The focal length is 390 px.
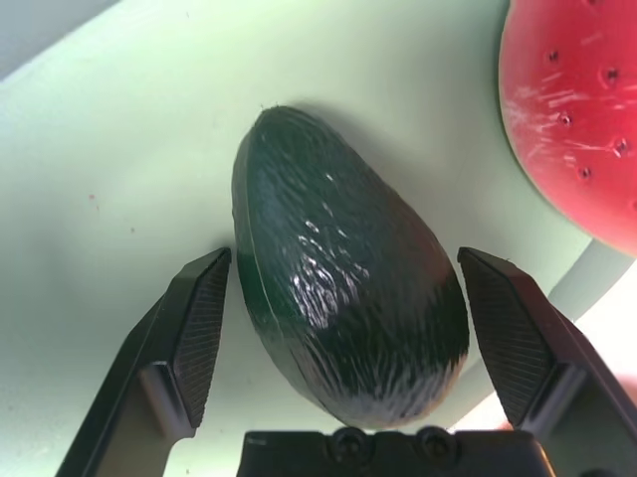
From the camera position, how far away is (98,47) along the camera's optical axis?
114 mm

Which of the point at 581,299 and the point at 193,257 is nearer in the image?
the point at 193,257

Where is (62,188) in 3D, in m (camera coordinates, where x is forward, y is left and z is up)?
(0.121, 0.078, 0.016)

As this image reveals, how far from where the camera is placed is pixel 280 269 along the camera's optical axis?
4.12 inches

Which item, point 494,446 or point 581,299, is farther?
point 581,299

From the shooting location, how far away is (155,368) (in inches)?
3.12

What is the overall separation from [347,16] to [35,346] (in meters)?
0.15

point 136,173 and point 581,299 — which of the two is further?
point 581,299

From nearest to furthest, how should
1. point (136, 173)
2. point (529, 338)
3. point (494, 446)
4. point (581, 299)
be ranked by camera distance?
point (494, 446) < point (529, 338) < point (136, 173) < point (581, 299)

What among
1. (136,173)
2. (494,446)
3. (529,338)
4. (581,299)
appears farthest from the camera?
(581,299)

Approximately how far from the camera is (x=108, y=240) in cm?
12.8

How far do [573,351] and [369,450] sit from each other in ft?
0.16

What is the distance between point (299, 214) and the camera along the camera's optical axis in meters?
0.10

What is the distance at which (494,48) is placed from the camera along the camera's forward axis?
0.475ft

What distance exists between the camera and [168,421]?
8.5 centimetres

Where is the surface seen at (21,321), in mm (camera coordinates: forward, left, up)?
(128, 96, -28)

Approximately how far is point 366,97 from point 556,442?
4.41 inches

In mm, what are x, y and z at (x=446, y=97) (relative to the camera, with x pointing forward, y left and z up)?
(145, -49, 52)

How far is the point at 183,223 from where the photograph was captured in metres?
0.13

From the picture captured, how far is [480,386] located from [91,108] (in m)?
0.19

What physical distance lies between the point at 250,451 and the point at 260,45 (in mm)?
114

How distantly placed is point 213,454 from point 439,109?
0.16m

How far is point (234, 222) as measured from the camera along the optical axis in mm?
123
